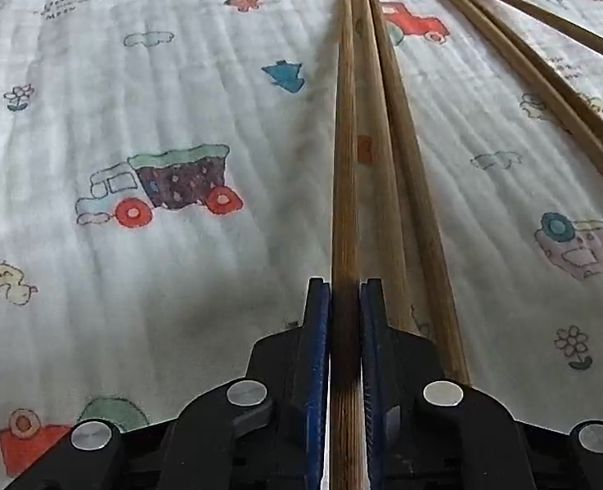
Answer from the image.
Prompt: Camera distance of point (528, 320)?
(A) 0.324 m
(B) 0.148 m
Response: B

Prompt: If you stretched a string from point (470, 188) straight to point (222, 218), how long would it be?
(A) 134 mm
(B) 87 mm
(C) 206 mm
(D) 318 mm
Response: B

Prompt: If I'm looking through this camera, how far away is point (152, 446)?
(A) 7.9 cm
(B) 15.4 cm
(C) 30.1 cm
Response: A

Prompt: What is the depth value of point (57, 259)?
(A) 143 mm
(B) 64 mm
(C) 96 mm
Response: A

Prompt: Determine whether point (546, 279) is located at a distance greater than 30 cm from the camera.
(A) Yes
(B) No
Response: B

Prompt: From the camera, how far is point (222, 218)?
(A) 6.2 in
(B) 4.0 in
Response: A

